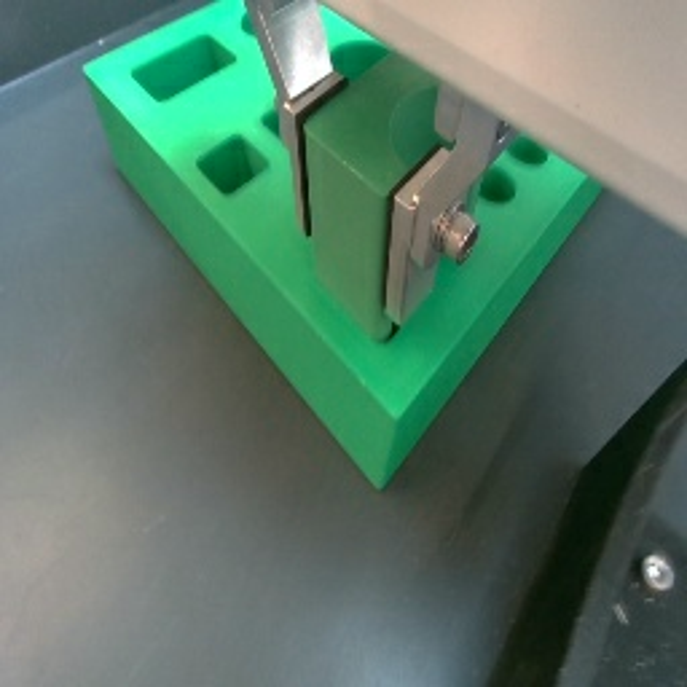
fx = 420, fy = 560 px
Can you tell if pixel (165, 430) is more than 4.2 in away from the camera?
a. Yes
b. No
a.
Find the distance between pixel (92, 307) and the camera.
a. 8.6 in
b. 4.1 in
a.
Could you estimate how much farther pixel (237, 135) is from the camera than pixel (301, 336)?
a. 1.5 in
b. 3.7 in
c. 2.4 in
a.
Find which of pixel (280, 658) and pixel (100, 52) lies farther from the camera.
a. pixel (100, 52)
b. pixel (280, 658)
a.
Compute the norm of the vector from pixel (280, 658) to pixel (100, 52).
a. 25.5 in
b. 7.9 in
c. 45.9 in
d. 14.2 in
d.
